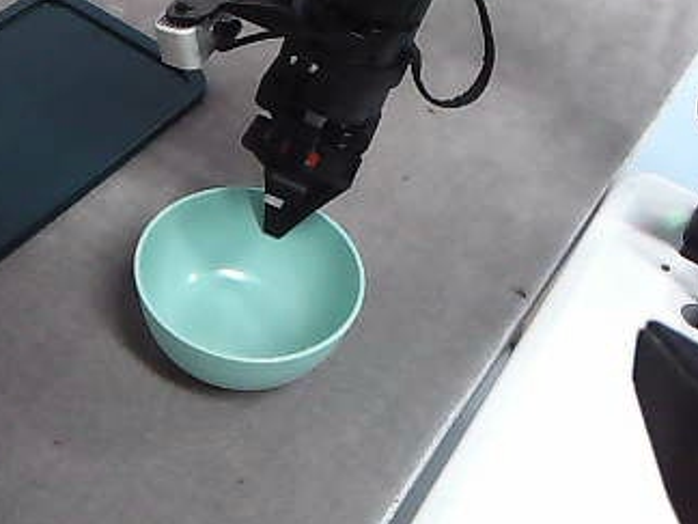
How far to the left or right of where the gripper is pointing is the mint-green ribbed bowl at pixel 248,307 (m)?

left 0.017 metres

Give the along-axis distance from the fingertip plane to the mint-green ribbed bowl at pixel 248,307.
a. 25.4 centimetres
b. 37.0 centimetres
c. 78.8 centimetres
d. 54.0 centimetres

b

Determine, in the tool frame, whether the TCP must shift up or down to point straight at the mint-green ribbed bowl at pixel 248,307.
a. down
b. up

a

